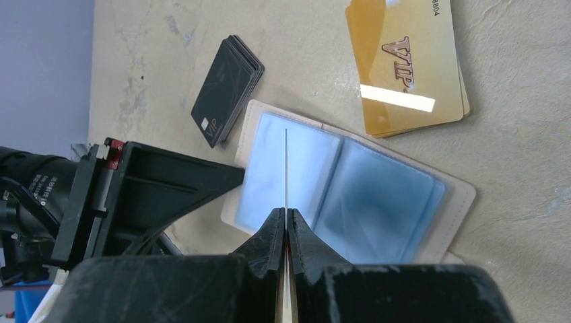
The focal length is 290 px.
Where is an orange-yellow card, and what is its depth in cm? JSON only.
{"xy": [401, 31], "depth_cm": 16.1}
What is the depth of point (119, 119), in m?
0.471
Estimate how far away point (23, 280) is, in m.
0.361
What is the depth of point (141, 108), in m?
0.413
